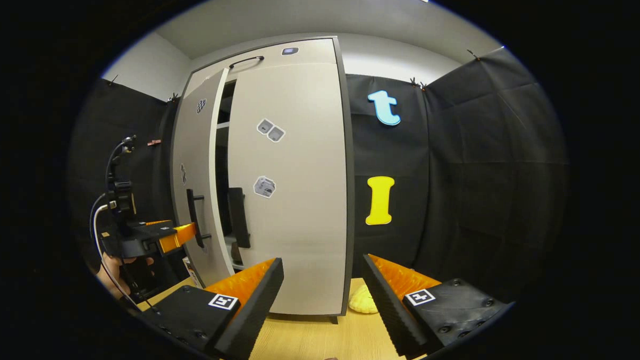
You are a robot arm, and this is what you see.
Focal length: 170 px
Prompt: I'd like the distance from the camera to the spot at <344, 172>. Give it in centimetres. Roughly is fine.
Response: 34 cm

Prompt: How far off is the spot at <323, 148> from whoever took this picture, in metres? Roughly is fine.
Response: 0.34 m

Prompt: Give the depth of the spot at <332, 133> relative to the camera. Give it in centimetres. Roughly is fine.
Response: 34 cm

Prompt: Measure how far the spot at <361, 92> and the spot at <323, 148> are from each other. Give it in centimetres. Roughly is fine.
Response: 92 cm

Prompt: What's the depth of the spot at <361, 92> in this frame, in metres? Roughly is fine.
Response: 0.98 m

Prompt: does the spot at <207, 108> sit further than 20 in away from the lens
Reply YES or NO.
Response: NO

